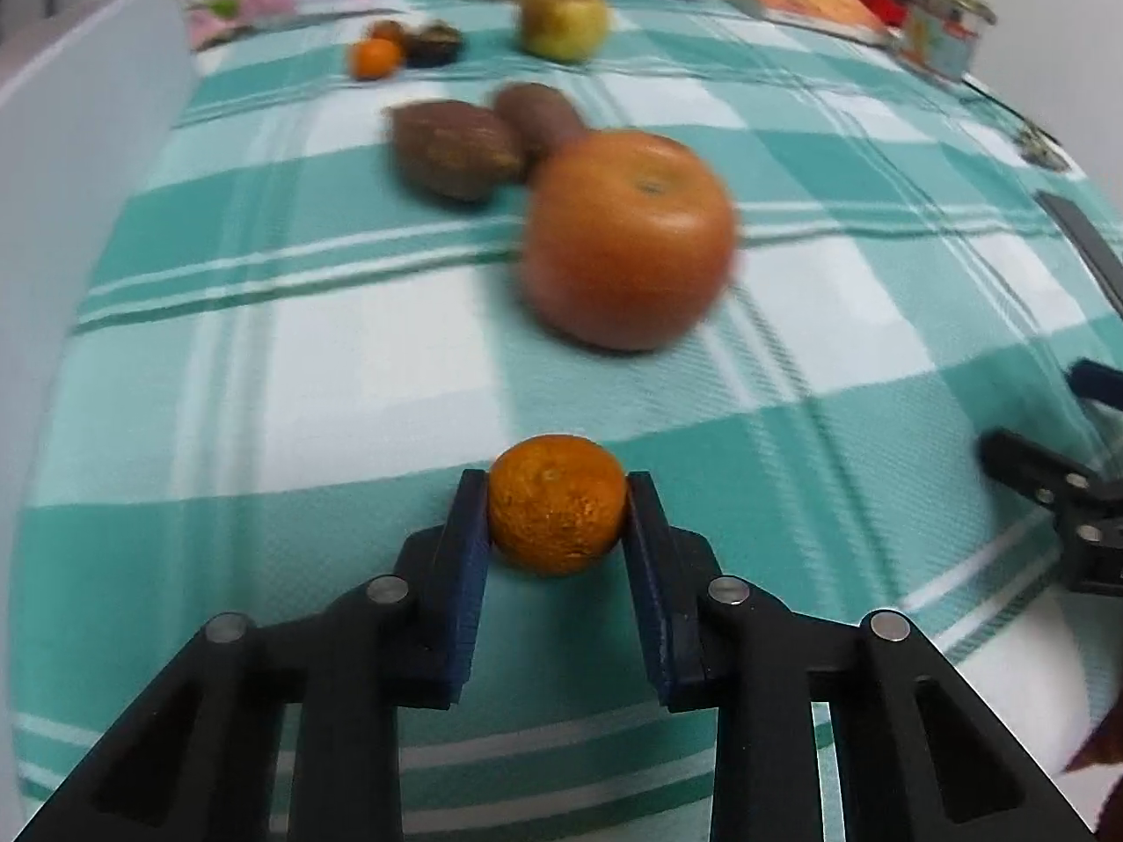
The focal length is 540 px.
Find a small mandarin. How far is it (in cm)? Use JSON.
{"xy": [555, 514], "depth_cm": 10.4}
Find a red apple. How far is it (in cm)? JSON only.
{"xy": [627, 240], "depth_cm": 14.0}
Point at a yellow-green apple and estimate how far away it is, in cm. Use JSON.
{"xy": [563, 20], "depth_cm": 29.4}
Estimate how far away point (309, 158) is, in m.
0.237
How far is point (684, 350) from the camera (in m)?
0.174
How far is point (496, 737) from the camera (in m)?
0.099
